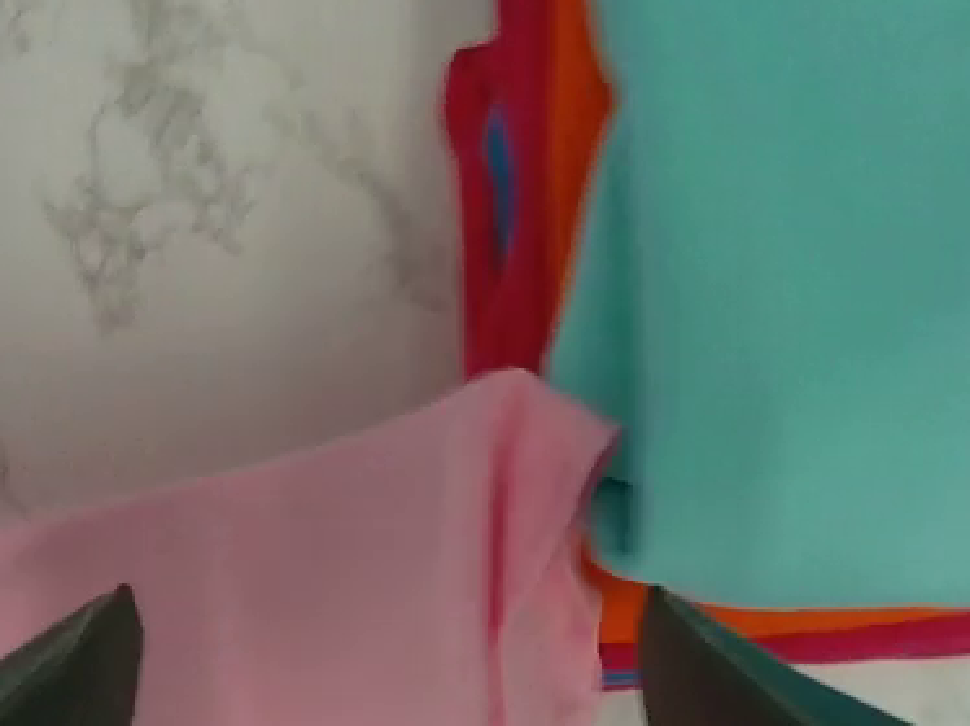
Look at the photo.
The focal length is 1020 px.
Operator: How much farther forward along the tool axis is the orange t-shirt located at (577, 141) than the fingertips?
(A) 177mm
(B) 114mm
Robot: A
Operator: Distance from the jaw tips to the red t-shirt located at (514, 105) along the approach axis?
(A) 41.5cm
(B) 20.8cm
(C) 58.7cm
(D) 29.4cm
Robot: B
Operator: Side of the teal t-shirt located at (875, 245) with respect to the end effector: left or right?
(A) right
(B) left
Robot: A
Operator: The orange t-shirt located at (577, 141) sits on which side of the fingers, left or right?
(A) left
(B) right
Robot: B
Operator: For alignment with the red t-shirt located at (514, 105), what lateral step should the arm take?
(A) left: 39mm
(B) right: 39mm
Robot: B
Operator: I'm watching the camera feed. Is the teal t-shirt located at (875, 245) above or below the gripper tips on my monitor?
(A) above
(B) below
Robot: A
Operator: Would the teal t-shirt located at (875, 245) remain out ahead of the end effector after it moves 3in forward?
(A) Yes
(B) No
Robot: A
